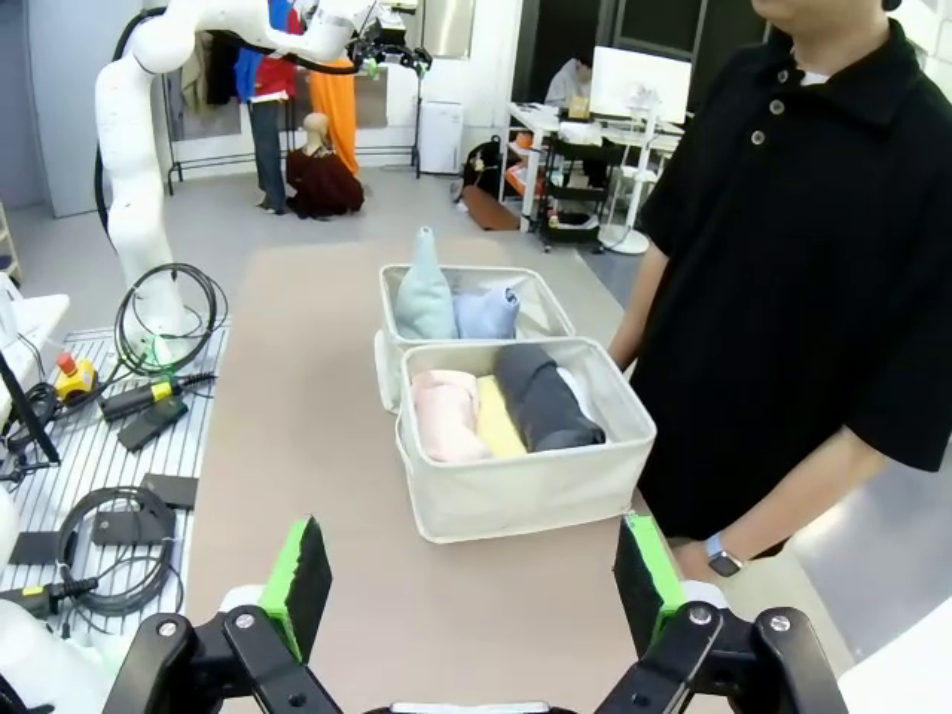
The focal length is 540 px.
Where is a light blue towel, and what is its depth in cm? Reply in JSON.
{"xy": [424, 316], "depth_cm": 82.6}
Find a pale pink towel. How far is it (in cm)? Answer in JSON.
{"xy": [444, 394], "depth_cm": 70.1}
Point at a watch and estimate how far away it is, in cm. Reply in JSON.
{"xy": [722, 561], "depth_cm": 59.1}
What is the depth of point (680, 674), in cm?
7.7
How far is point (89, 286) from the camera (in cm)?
264.5
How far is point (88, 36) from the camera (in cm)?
275.1
